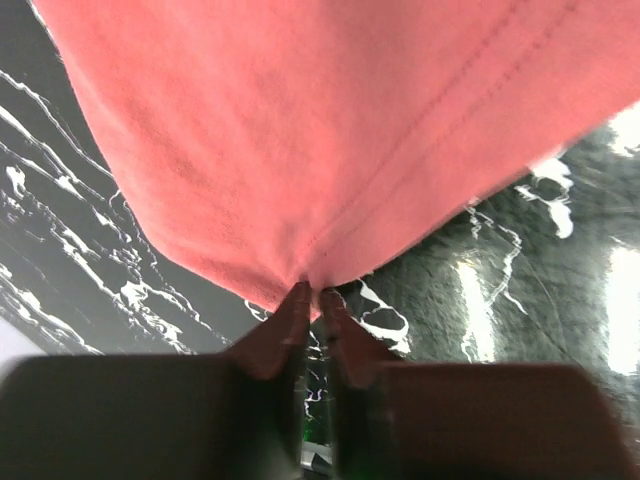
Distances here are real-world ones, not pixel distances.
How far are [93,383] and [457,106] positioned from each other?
0.077 m

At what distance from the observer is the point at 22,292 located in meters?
0.289

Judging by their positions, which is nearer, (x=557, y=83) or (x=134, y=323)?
(x=557, y=83)

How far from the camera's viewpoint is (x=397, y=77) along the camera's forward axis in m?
0.080

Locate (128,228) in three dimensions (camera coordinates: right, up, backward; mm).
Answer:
(-86, 7, -173)

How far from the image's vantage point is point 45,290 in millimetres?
267

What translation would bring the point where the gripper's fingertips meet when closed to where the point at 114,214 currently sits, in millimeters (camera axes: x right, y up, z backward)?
(-89, 32, -21)

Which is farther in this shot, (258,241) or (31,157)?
(31,157)

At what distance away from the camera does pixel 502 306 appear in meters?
0.122

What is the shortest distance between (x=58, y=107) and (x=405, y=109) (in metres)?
0.126

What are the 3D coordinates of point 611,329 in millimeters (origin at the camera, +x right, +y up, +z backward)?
(84, -25, -112)

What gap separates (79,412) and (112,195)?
15.1cm

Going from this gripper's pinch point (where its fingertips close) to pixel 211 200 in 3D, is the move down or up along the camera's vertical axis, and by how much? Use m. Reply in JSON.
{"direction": "up", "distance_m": 0.033}

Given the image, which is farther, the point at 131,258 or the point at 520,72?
the point at 131,258

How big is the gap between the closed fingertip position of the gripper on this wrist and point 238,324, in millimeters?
63

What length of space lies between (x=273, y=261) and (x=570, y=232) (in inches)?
3.59

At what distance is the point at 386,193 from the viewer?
10.2 cm

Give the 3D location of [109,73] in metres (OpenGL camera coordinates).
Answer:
(-0.057, 0.046, -0.104)

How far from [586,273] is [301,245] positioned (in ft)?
0.270

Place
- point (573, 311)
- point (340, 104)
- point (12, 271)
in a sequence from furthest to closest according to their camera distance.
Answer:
point (12, 271)
point (573, 311)
point (340, 104)

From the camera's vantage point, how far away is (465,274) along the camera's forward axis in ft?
0.389

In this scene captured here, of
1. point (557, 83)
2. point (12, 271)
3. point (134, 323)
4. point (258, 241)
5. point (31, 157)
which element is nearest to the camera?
point (557, 83)

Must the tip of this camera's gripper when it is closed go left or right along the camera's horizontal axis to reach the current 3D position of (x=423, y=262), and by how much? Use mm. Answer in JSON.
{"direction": "right", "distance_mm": 34}

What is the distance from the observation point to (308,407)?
9.04 inches

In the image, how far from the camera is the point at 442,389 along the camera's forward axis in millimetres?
32

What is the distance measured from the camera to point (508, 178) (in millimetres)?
85

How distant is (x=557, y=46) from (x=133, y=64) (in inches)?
3.83
